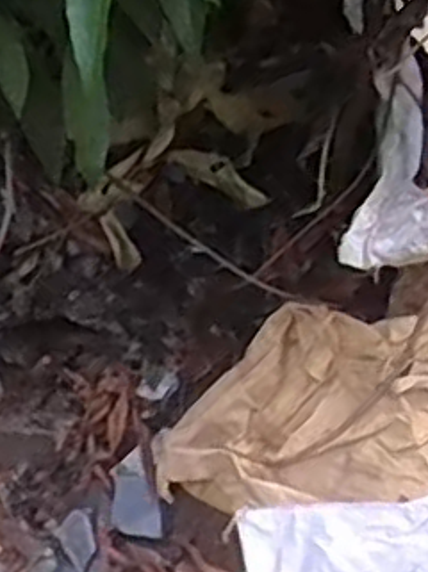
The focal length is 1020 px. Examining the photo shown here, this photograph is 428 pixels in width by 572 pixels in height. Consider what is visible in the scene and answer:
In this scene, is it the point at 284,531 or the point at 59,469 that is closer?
the point at 284,531

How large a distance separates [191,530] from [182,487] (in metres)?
0.061

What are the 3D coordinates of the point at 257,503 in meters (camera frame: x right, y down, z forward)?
(0.061, 0.301, 1.417)

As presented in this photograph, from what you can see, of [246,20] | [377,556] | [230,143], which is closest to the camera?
[377,556]

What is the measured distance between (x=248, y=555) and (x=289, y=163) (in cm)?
56.6

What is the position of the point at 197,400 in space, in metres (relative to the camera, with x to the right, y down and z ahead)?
(-0.023, 0.161, 1.451)

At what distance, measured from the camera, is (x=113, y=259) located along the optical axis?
1.478 metres

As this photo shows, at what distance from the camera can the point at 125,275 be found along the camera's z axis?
148.0 cm

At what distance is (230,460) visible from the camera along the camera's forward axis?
1.447 metres

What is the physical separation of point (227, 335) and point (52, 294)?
25.9 cm

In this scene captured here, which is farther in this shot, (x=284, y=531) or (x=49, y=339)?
(x=49, y=339)

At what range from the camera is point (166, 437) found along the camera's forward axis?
1.476 meters

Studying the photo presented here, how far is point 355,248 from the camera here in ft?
4.363

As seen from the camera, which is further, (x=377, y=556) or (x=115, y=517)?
(x=115, y=517)

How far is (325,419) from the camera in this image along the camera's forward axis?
4.616 feet

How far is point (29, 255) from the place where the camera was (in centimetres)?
144.7

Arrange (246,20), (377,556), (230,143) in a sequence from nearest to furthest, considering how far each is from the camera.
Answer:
(377,556), (230,143), (246,20)

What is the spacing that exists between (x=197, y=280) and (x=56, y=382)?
271mm

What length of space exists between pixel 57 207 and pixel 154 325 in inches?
9.58

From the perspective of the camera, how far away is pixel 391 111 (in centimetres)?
140.6

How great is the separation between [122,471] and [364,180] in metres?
0.557

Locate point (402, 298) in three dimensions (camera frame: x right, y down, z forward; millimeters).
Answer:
(277, 18, 1492)

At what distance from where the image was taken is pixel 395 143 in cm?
138.3
